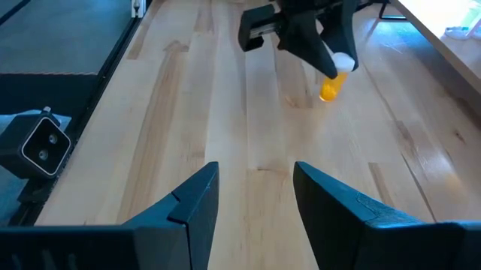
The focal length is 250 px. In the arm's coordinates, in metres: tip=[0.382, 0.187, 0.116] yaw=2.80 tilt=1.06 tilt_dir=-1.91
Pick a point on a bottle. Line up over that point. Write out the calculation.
Bottle: at (344, 63)
Going straight down, the gripper lands at: (252, 253)
Gap right in the image ≈ 0.103 m
Gap up in the image ≈ 0.178 m
Image right, in the arm's axes = (cos(yaw), sin(yaw)) = (cos(2.80), sin(2.80)) = (-0.942, 0.335)
Image up, in the arm's axes = (-sin(yaw), cos(yaw)) = (-0.335, -0.942)
Move = gap right × image right + gap up × image up = 0.103 × (-0.942, 0.335) + 0.178 × (-0.335, -0.942) = (-0.157, -0.133) m
New position = tip + move = (0.382, 0.187) + (-0.157, -0.133) = (0.225, 0.054) m
Distance to move = √((-0.157)² + (-0.133)²) = 0.206 m
Lined up to begin with (within 0.02 m)? 0.206 ≥ 0.02, so no
